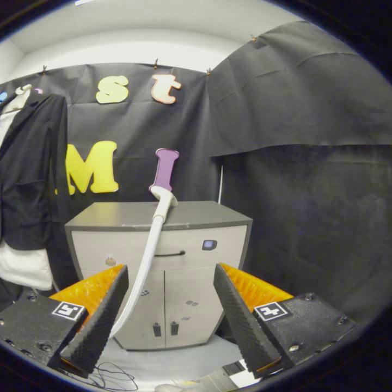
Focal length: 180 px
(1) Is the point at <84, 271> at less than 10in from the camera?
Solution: no
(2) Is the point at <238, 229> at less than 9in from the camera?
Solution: no
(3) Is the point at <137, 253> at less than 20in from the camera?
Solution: yes
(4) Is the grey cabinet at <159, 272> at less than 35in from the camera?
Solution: yes
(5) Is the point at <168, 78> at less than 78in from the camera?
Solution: yes
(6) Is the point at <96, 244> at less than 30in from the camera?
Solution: yes
